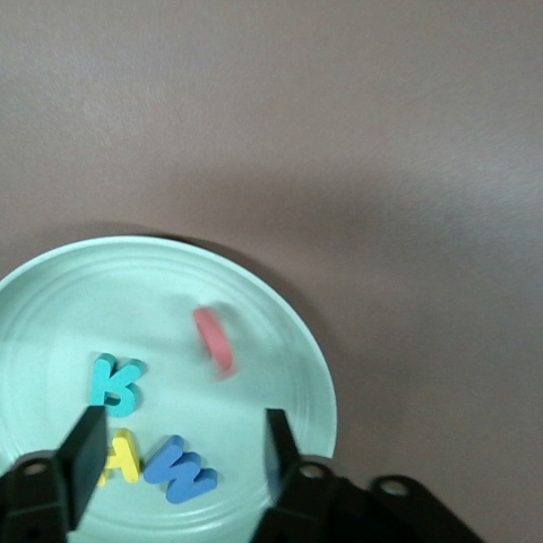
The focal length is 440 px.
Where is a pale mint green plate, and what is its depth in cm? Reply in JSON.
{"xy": [28, 339], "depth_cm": 23.4}
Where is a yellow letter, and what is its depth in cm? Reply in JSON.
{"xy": [121, 456], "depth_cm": 24.9}
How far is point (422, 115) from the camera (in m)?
0.204
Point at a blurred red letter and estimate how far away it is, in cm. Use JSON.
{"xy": [214, 339], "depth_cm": 23.0}
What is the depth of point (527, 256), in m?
0.219
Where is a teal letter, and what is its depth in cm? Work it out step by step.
Location: (117, 384)
Edges: (92, 381), (137, 390)
Size in pixels = sqrt((137 - 92)^2 + (390 - 381)^2) = 46 px
True size: about 2.4 cm
Distance = focal length * true size / size in pixels = 440 * 2.4 / 46 = 23.0 cm
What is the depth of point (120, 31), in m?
0.201
